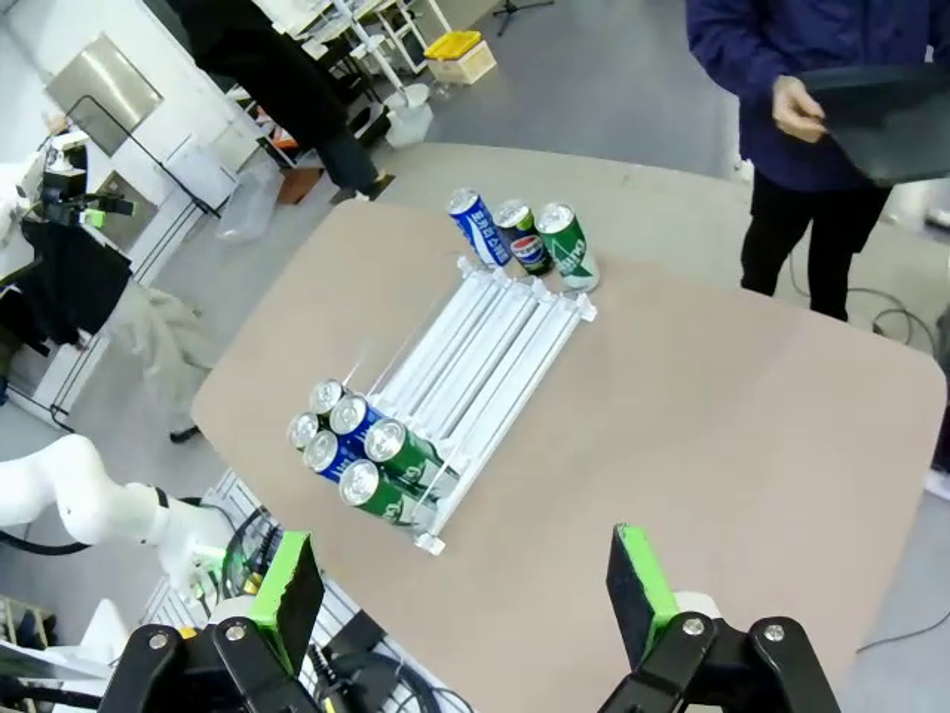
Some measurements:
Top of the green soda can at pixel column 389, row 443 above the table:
14.4 cm
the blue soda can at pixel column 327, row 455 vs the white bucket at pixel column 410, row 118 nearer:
The blue soda can
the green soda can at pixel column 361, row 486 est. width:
4.3 cm
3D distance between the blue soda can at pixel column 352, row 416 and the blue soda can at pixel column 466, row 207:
33.5 cm
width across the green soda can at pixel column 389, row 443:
5.2 cm
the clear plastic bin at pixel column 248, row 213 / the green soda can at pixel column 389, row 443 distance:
288.8 cm
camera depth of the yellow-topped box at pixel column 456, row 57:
282.4 cm
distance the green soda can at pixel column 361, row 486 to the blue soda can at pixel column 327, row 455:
7.0 cm
